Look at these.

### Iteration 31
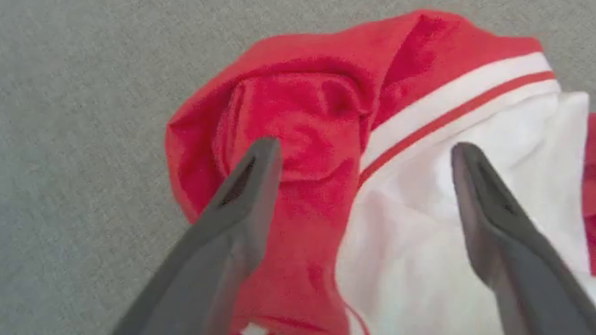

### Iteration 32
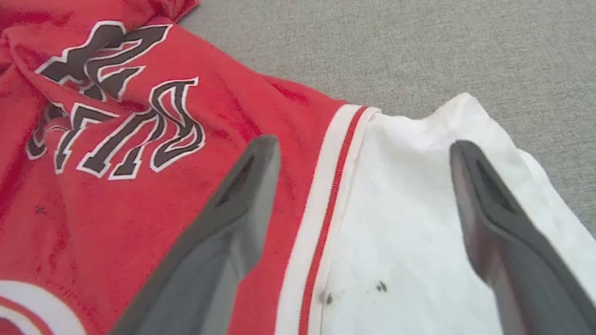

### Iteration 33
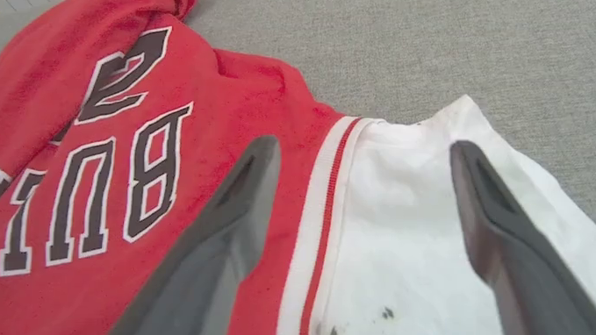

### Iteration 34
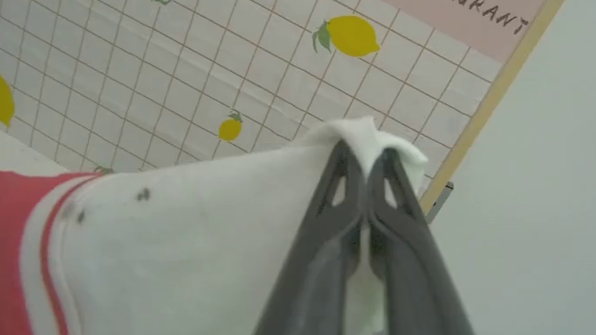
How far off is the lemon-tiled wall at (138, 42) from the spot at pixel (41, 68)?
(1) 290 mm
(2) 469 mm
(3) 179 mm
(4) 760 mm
3
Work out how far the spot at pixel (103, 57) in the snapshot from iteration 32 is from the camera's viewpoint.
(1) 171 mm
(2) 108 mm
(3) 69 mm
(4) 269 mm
4
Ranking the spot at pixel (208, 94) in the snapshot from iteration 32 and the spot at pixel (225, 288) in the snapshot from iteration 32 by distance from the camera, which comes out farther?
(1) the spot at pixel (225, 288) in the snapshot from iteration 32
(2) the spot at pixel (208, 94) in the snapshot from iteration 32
2
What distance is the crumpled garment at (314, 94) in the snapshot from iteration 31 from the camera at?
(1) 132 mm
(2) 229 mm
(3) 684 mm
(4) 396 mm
1
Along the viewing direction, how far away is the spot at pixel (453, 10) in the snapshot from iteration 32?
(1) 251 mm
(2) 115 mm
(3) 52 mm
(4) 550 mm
1
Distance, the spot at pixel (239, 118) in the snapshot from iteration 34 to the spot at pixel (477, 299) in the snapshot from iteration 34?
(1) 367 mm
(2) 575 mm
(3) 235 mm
2
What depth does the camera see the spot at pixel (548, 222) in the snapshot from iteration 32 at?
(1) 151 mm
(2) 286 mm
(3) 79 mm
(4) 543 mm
1
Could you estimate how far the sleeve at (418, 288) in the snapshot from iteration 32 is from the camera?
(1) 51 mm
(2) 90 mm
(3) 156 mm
3
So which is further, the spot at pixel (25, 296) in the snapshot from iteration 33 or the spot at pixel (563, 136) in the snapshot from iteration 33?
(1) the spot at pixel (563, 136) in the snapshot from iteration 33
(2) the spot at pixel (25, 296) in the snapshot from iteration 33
2
